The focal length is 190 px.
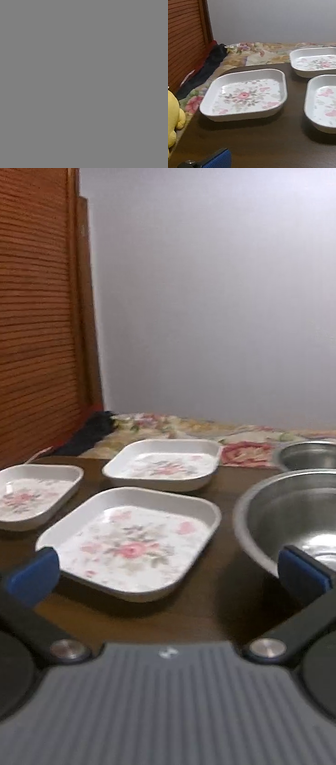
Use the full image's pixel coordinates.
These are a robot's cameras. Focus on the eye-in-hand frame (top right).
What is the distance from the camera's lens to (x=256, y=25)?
2.233 m

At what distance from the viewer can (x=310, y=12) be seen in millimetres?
2021

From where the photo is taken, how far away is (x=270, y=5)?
209.4cm

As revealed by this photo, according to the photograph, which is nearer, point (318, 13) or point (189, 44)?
point (189, 44)

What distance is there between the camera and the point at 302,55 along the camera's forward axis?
497mm

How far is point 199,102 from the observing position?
33.26 inches

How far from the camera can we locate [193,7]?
1205mm

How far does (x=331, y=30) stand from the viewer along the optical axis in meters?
2.049

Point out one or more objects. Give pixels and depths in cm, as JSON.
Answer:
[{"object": "dark wooden table", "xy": [281, 158], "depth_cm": 21.9}]

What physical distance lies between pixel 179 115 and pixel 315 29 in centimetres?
186.4

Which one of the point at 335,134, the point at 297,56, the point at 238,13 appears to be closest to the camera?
the point at 335,134

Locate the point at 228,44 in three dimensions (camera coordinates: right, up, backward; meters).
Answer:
(-0.315, 0.508, -2.412)

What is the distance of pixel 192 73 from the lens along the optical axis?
1138 mm

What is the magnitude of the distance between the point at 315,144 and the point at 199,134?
180mm

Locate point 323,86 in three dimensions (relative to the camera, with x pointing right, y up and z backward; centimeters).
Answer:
(13.4, -0.3, -34.3)

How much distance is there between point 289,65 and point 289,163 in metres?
0.298

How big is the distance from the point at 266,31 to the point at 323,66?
1.902 meters

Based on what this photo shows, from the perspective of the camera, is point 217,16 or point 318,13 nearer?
point 318,13
